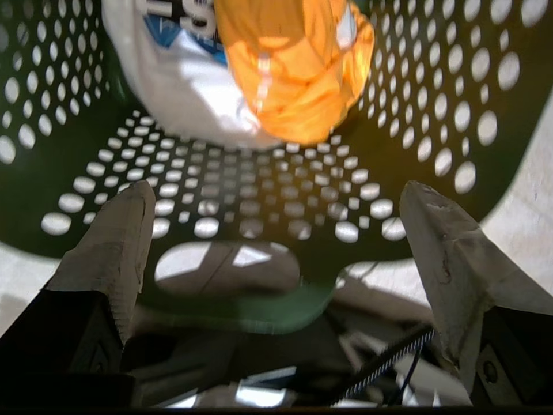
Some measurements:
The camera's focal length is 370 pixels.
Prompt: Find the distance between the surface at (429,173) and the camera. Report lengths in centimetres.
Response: 34.5

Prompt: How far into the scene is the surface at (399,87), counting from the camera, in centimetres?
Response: 39.6

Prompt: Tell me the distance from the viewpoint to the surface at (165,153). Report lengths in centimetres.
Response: 41.3

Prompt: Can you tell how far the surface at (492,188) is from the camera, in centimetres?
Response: 28.3

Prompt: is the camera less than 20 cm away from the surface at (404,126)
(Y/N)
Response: N

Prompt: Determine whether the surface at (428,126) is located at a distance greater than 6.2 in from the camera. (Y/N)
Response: Y

